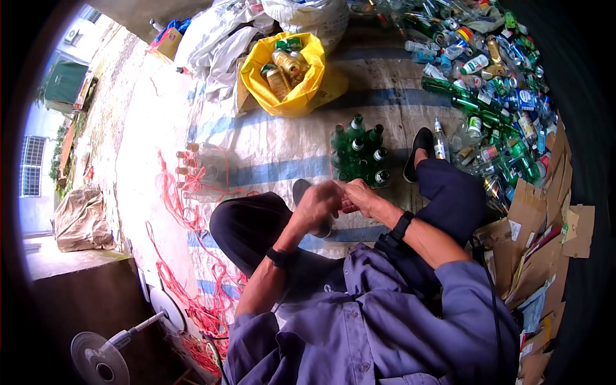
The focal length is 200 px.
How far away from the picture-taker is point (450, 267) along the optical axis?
270 mm

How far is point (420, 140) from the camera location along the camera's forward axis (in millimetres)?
742

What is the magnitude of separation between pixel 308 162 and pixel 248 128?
14.05 inches

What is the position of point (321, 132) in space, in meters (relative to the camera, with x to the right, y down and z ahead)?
(-0.001, -0.260, 0.834)

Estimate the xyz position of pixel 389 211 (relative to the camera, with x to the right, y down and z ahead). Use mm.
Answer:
(142, 38, 397)

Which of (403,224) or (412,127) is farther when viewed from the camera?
(412,127)

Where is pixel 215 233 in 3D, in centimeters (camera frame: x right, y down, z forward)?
(-23.6, 9.0, 39.2)

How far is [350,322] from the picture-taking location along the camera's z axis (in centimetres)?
24.5

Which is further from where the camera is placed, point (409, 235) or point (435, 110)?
point (435, 110)

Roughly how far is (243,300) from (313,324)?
0.157 metres

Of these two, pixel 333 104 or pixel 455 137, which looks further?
pixel 333 104

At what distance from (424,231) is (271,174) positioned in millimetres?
686

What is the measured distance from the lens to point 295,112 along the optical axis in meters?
0.668

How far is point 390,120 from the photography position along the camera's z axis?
2.631 ft

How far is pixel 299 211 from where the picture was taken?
0.400m

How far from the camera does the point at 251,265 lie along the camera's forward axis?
392mm

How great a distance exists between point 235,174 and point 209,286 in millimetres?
668

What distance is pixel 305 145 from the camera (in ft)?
2.769

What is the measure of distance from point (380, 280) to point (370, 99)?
0.755m

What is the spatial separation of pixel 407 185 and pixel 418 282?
0.488m

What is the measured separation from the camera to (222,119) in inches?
35.76

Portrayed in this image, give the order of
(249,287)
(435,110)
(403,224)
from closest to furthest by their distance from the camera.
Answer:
(249,287) → (403,224) → (435,110)

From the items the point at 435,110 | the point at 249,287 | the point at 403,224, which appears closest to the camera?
the point at 249,287
